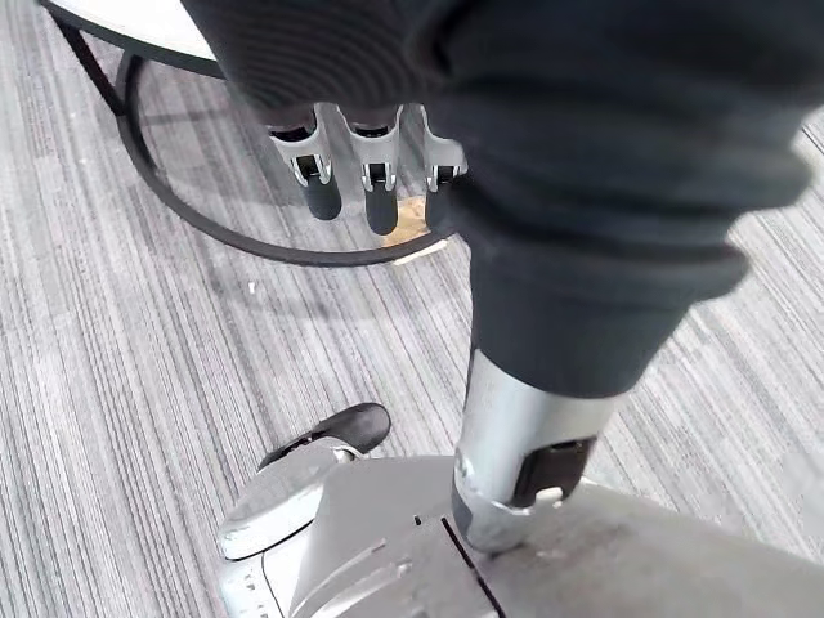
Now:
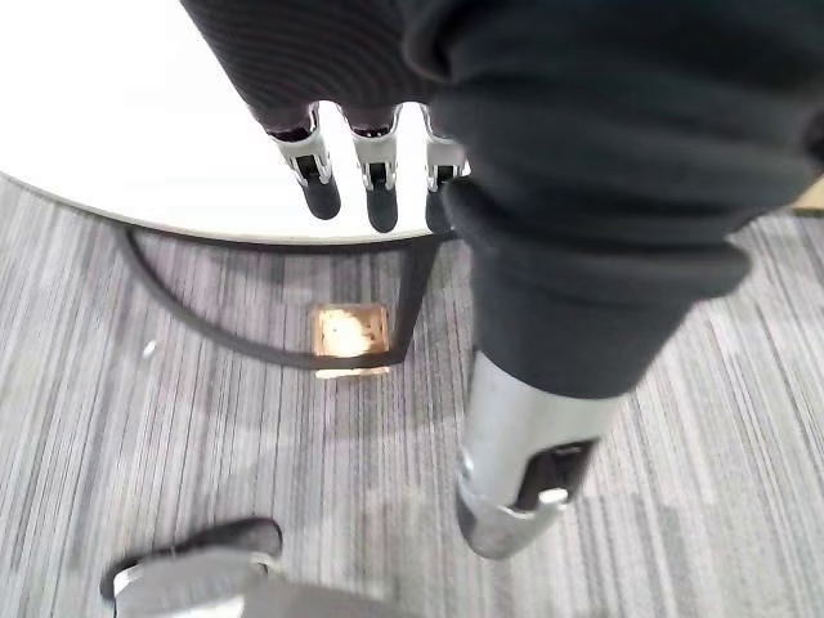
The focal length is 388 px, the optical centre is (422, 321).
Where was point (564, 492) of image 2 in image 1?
on the gripper
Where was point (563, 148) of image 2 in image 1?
on the gripper
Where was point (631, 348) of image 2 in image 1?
on the gripper
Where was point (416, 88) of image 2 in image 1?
on the gripper
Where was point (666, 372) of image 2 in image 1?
hidden
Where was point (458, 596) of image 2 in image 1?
hidden
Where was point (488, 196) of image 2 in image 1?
on the gripper
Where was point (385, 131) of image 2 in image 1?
on the gripper
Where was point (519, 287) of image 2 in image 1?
on the gripper
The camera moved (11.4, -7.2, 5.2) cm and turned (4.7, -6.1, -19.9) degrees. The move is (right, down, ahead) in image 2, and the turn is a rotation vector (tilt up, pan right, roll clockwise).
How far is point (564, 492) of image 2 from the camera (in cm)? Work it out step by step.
Match in image 1: it moves with the camera, so can't triangulate
Depth ≈ 10.3 cm
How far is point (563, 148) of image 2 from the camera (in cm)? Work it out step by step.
Match in image 1: it moves with the camera, so can't triangulate
Depth ≈ 5.6 cm
